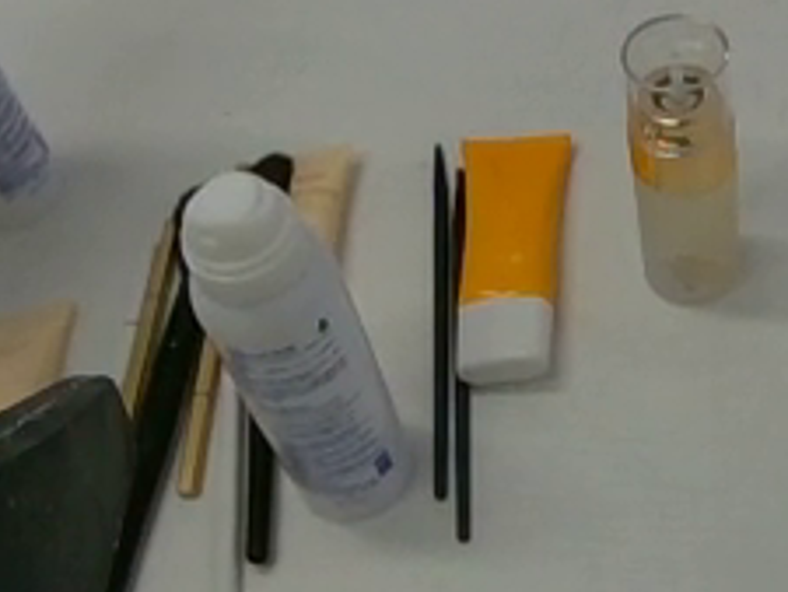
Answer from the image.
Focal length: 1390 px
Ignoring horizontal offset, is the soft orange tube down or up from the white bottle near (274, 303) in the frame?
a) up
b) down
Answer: a
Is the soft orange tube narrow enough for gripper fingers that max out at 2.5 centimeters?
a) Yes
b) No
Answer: b
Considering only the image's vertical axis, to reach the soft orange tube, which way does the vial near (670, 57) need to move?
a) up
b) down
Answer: b
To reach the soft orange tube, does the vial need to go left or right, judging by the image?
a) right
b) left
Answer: b
